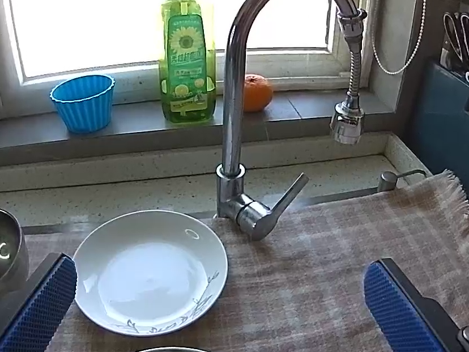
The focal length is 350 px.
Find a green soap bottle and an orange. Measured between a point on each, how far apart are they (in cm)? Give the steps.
Green soap bottle: at (187, 50), depth ≈ 50.3 cm
Orange: at (258, 92), depth ≈ 57.9 cm
Gap in the image plane ≈ 12.4 cm
Depth gap = 57.9 - 50.3 = 7.6 cm
Distance = √(gap in the image plane² + depth gap²) = √(12.4² + 7.6²) = 14.5 cm
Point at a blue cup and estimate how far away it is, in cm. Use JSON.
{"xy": [82, 102], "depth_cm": 51.1}
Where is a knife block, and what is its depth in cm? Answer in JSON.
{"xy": [455, 118], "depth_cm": 48.7}
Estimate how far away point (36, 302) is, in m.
0.08
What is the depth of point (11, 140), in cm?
54.9
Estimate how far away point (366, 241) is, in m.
0.43
